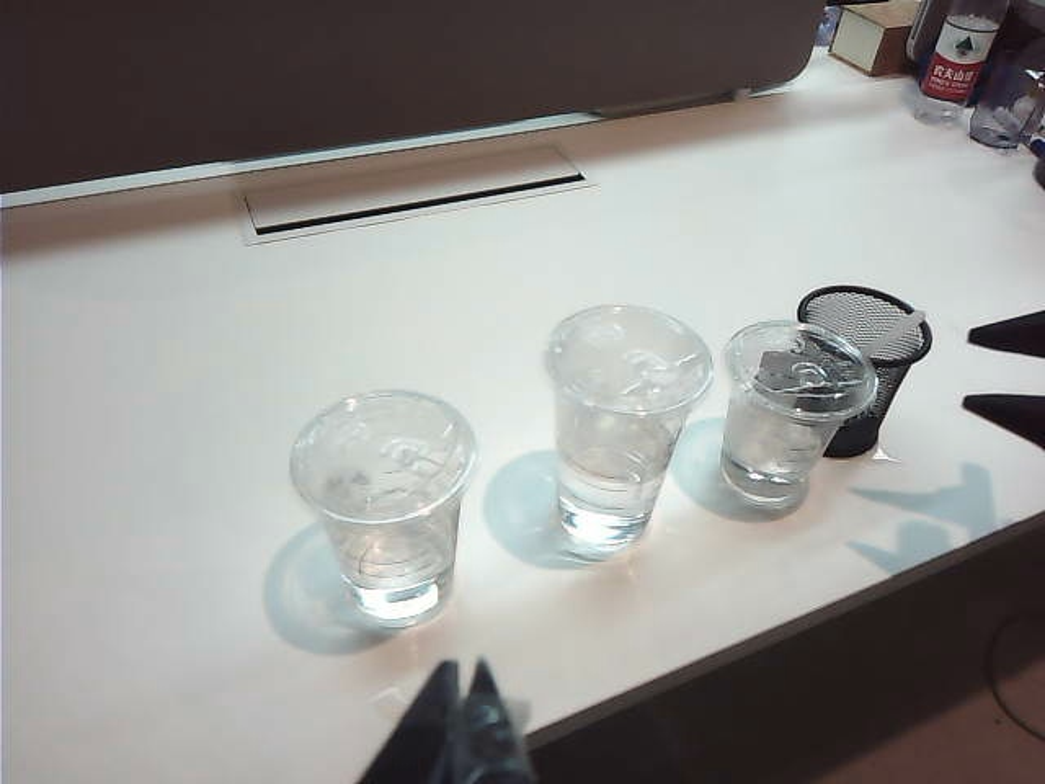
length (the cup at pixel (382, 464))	13.2 centimeters
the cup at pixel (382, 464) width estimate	8.4 centimeters
